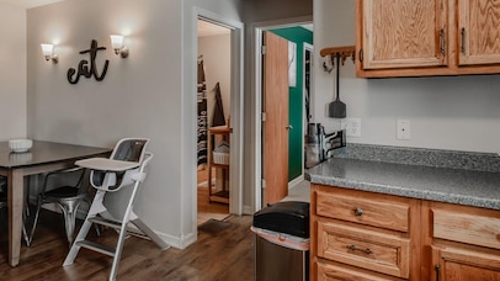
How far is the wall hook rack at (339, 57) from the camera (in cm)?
238.9
